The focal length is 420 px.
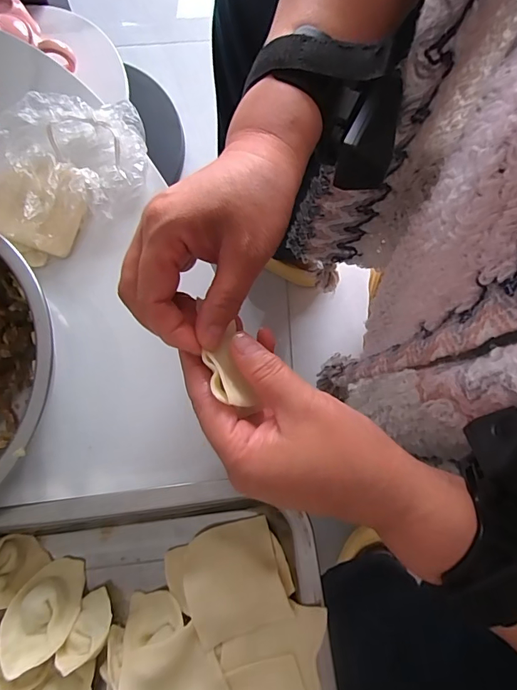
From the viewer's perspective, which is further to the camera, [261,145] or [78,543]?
[78,543]

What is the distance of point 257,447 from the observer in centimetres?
20.0

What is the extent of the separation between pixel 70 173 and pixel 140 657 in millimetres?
327

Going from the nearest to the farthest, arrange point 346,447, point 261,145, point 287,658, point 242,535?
point 346,447
point 261,145
point 287,658
point 242,535

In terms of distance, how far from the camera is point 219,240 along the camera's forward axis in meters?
0.206

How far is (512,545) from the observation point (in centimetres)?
19.5

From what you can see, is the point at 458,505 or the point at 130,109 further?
the point at 130,109

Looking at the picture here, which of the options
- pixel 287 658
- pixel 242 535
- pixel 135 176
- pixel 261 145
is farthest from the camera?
pixel 135 176

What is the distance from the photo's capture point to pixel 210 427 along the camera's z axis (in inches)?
8.19

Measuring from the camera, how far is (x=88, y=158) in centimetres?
33.5

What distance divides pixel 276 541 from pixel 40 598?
15.1cm

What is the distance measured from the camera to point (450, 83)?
26.3cm

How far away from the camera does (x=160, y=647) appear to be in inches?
9.81

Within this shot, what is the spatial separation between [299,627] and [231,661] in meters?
0.047

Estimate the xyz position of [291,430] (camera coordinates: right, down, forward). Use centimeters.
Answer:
(1.5, 3.9, 19.8)

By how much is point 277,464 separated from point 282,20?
24.2 centimetres

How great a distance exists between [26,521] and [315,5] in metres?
0.342

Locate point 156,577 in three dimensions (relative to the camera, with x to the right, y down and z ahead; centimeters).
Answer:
(-6.8, 15.5, 28.6)

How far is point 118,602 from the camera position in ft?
0.934

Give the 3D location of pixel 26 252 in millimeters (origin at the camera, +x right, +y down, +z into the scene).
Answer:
(-177, -71, 312)

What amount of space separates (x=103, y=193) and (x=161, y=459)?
0.201 metres

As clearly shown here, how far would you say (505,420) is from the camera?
20.5 centimetres

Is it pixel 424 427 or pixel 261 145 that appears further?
pixel 424 427
